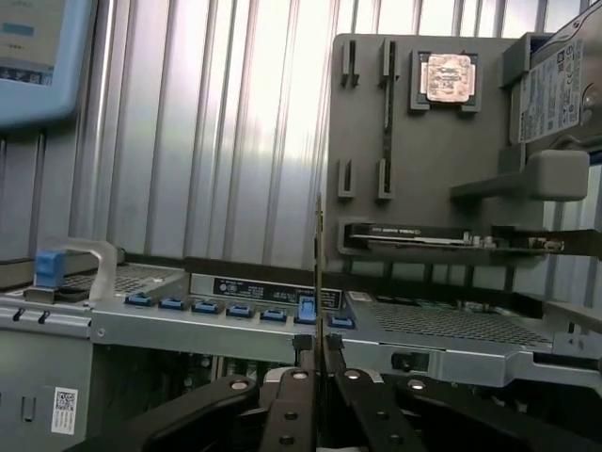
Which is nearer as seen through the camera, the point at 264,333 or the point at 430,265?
the point at 264,333

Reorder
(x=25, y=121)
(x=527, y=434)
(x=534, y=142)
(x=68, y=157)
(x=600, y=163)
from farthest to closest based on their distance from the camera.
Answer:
(x=68, y=157) > (x=25, y=121) > (x=534, y=142) > (x=600, y=163) > (x=527, y=434)

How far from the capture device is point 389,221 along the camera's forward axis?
34.4 cm

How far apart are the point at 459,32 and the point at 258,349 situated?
34.5 cm

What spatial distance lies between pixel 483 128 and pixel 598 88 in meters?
0.111

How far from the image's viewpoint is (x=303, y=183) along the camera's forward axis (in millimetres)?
355

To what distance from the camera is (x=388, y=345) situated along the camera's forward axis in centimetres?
19.5

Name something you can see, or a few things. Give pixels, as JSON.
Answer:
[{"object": "ram stick", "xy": [318, 259]}]

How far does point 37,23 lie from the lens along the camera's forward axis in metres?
0.334

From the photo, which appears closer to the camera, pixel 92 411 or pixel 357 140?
pixel 92 411

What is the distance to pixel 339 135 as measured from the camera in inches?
13.68

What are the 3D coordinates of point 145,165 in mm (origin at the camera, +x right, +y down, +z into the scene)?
(-151, -64, 359)

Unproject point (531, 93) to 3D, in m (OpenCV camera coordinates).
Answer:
(0.193, -0.114, 0.304)

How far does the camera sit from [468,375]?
0.634 ft

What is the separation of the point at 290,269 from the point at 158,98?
0.210 metres

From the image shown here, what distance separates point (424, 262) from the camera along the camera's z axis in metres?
0.356

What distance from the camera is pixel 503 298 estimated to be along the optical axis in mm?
344

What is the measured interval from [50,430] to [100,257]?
3.91 inches
